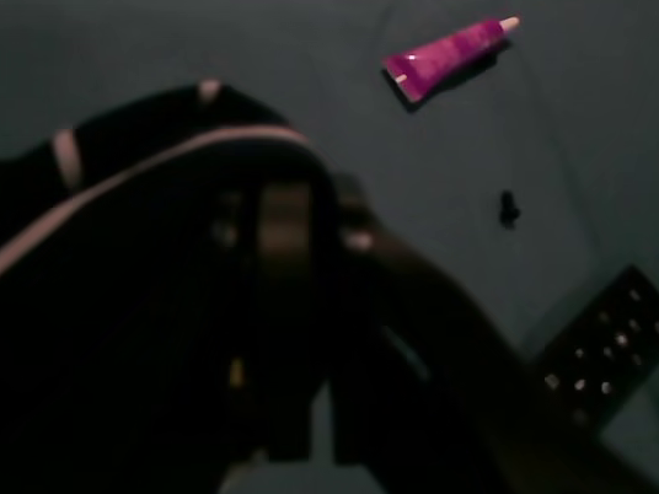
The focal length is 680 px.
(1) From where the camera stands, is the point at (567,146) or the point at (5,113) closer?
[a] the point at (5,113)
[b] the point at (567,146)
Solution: a
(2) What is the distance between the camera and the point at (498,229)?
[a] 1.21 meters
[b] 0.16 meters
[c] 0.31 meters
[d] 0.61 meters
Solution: c
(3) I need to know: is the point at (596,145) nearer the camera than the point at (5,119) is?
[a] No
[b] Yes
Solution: a
